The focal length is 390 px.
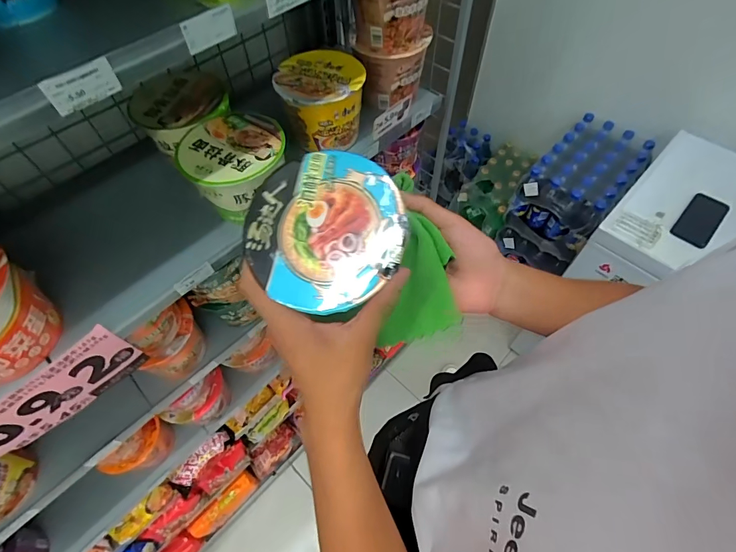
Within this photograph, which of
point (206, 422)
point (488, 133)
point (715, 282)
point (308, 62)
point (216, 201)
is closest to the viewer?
point (715, 282)

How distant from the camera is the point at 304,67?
598mm

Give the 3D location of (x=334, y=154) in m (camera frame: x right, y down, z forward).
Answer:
(-0.023, -0.081, 0.259)

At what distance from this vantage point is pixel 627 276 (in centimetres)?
99.2

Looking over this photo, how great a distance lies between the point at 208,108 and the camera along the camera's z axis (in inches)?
21.70

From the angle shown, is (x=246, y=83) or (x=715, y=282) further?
(x=246, y=83)

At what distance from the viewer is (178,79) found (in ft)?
2.027

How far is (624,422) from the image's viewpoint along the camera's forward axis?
8.02 inches

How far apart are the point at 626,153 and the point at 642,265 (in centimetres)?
45.6

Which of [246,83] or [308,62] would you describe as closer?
[308,62]

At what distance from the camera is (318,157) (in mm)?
262

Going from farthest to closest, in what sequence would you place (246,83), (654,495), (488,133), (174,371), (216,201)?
(488,133) > (246,83) > (174,371) > (216,201) > (654,495)

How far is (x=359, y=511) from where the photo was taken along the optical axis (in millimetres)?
318

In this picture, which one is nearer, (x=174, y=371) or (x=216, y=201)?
(x=216, y=201)

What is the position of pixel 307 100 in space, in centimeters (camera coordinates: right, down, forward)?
(-8.6, -25.0, 55.2)

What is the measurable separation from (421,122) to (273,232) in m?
0.543

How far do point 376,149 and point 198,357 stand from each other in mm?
485

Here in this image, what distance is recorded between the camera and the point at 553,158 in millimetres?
1205

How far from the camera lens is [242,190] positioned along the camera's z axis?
49.7 cm

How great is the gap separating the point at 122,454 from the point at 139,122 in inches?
23.62

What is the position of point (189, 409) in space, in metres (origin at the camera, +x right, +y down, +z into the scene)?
(-0.369, 0.275, 0.802)

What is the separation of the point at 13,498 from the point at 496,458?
70.9cm

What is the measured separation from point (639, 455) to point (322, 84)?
569 millimetres
